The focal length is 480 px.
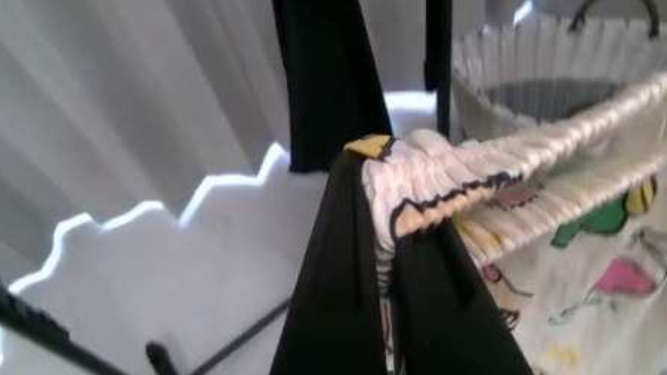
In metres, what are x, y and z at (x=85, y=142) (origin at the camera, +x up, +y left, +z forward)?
(0.091, 0.500, 0.962)

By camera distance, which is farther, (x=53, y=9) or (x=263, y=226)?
(x=263, y=226)

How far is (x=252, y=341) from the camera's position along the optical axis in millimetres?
1055

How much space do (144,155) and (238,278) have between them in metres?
0.36

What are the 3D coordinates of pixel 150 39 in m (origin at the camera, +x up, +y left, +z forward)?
(0.281, 0.345, 0.895)

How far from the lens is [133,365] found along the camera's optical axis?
105.5 cm

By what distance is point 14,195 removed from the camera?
95.4 centimetres

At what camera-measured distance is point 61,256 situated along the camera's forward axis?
112.6cm

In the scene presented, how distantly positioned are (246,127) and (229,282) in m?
0.37

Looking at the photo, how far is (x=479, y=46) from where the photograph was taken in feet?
3.09

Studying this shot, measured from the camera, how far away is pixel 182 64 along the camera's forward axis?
3.160ft

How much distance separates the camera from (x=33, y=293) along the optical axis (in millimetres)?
1133

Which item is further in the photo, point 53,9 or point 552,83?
point 552,83

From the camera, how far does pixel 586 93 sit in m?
1.01

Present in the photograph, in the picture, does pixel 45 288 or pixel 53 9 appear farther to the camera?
pixel 45 288

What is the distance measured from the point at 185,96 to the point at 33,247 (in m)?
0.48

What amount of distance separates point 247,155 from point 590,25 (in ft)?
2.66

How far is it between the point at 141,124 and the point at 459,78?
649 mm

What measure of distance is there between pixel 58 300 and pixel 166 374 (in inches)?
14.26

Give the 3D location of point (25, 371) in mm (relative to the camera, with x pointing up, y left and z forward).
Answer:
(-408, 681, 1070)

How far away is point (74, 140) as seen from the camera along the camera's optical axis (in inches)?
37.38
